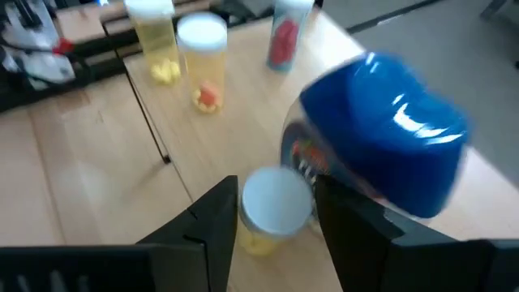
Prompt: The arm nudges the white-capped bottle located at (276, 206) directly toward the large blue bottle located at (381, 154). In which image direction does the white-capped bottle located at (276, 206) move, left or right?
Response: right

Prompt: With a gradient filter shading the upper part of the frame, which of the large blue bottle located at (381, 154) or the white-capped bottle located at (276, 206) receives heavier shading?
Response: the large blue bottle

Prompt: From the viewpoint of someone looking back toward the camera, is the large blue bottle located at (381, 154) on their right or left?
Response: left

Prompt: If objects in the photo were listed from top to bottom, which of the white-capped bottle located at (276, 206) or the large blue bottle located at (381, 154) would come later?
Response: the white-capped bottle

